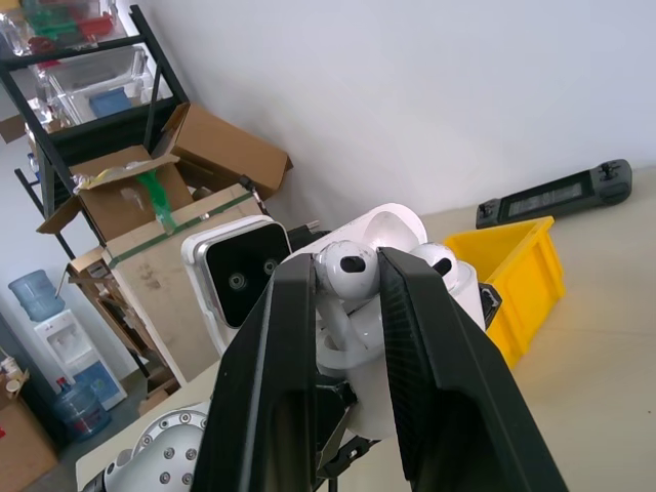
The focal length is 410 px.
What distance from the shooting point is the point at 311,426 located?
0.061 meters

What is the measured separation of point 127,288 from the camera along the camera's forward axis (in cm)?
100.4

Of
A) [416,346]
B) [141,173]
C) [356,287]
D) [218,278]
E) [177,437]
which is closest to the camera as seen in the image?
[416,346]

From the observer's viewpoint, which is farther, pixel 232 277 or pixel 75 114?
pixel 75 114

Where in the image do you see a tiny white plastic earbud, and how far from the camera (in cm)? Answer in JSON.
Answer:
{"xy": [346, 269], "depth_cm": 9.5}

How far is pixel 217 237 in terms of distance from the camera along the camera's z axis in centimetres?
18.7

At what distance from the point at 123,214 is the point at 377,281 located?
1.071 metres

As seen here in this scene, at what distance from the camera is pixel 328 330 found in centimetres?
10.7

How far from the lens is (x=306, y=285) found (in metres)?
0.076

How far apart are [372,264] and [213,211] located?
3.515 ft

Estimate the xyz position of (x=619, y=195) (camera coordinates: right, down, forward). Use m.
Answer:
(0.406, -0.068, 0.544)

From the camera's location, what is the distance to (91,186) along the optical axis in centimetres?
96.9

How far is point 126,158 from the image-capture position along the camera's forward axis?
128.4 centimetres

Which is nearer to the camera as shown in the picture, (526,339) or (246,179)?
(526,339)

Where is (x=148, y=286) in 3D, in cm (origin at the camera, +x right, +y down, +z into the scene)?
(-44.1, 10.5, 101.7)

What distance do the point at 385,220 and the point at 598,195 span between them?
1.839 ft

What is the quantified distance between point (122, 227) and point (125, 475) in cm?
92.5

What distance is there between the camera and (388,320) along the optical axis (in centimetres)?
8.5
